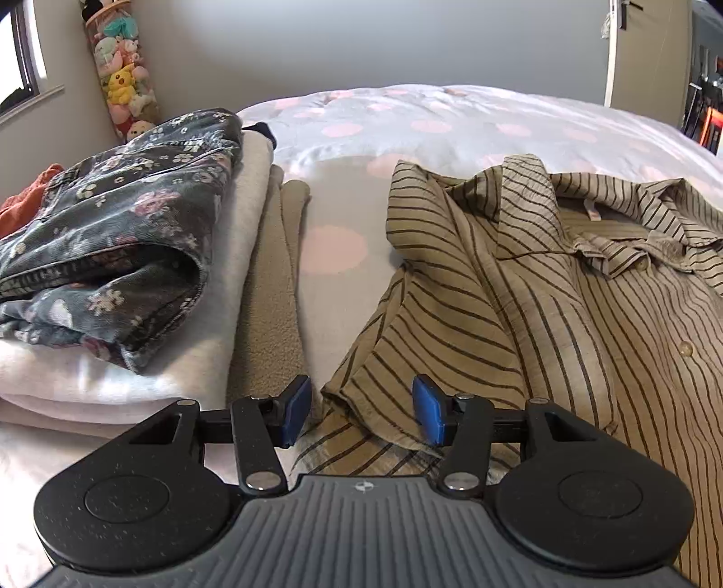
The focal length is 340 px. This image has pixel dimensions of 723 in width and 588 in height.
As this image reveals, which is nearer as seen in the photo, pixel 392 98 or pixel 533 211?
pixel 533 211

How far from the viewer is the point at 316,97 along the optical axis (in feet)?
2.392

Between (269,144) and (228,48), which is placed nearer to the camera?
(269,144)

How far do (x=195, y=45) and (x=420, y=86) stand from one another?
1249 mm

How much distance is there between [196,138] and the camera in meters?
0.235

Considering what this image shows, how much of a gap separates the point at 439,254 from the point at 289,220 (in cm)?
13.8

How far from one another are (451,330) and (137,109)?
1798 mm

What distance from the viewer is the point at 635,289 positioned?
21.8 cm

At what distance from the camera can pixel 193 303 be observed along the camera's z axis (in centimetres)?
12.6

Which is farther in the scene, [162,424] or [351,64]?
[351,64]

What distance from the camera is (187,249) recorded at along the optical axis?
12.2cm

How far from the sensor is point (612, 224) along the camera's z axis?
11.19 inches

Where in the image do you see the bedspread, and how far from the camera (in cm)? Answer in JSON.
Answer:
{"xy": [407, 121], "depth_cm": 52.8}

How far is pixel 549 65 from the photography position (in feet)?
3.771

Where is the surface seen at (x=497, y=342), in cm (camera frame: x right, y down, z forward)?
(7.6, 2.4, 18.1)

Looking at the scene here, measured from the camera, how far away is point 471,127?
0.498m

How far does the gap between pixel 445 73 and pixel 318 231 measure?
4.740 ft

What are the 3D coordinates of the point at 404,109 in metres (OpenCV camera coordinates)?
(0.079, -0.380, 0.590)
